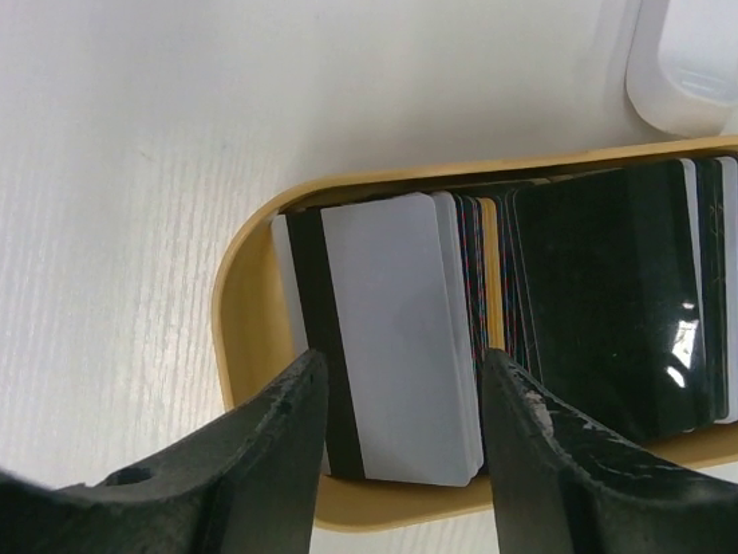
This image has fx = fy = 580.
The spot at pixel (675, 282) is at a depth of 0.17 meters.
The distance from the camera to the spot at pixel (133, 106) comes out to 0.19 meters.
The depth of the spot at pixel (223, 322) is 0.16 meters.
